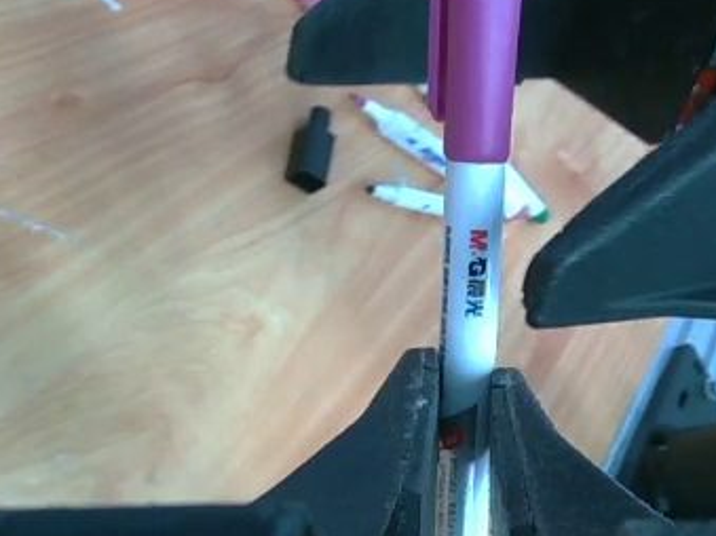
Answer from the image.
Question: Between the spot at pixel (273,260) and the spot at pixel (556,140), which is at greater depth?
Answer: the spot at pixel (556,140)

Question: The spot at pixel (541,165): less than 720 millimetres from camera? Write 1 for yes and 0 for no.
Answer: 1

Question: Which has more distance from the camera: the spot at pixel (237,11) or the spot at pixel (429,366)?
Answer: the spot at pixel (237,11)

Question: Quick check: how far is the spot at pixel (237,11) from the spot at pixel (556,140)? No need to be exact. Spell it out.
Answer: two hundred twelve millimetres

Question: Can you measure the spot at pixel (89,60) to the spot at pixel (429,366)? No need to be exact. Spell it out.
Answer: one hundred eighty-four millimetres

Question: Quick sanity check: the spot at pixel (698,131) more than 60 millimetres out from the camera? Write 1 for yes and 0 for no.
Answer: 1

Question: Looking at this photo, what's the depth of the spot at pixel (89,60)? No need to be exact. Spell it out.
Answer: two hundred seventy-three millimetres

